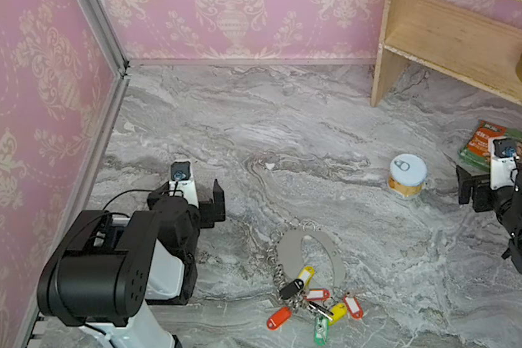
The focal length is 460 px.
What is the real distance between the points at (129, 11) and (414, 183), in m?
0.800
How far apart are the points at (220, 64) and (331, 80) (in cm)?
30.1
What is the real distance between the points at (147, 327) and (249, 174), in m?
0.449
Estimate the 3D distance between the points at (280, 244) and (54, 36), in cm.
64.5
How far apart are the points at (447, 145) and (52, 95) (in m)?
0.866
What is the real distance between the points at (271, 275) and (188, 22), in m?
0.656
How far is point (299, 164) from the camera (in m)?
1.034
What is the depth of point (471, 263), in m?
0.891
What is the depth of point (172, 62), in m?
1.264
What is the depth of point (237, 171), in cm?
102.6
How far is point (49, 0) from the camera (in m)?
0.967
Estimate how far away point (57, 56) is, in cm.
100.0
